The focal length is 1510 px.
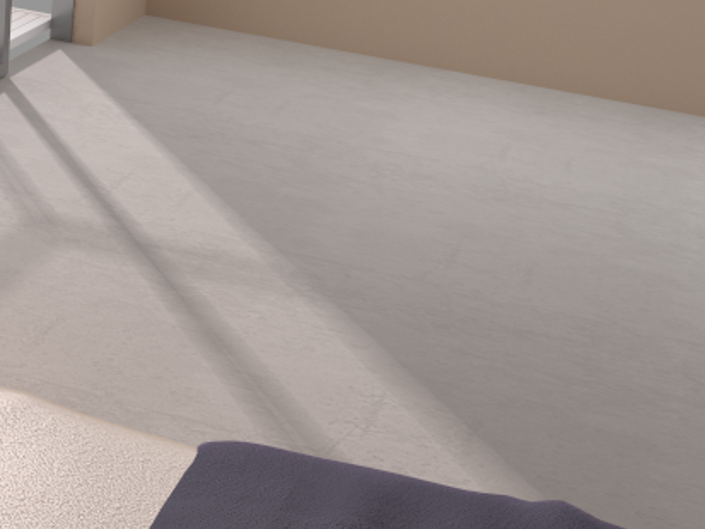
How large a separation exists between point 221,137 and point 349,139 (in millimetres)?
446

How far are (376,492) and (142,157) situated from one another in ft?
9.48

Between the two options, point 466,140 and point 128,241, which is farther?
point 466,140

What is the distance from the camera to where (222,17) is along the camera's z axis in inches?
243

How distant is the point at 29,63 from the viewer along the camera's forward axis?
541 cm

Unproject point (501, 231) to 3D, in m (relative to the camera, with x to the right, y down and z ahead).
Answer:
(0.43, -0.10, 4.51)

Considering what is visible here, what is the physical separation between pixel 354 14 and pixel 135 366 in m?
2.95

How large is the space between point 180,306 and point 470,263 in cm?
91

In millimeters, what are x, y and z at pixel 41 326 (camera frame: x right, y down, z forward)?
(-731, 148, 3520)

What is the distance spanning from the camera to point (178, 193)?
4.43 m

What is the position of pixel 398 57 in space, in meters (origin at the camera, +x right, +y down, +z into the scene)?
(0.18, -0.82, 6.07)

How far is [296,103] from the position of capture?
5392 mm

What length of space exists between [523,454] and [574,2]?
2.93 m

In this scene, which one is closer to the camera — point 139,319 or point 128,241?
point 139,319

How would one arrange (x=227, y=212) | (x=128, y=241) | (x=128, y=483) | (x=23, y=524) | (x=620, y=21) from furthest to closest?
(x=620, y=21)
(x=227, y=212)
(x=128, y=241)
(x=128, y=483)
(x=23, y=524)

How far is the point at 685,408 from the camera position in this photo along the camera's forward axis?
363cm

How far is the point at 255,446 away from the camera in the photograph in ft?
6.72

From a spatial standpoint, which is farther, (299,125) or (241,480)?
(299,125)

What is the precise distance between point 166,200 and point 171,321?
79cm

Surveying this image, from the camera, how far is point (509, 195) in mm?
4803

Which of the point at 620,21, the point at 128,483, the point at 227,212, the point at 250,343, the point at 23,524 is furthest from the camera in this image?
the point at 620,21

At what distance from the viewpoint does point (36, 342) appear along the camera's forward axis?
345cm

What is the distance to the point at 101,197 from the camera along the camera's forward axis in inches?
170
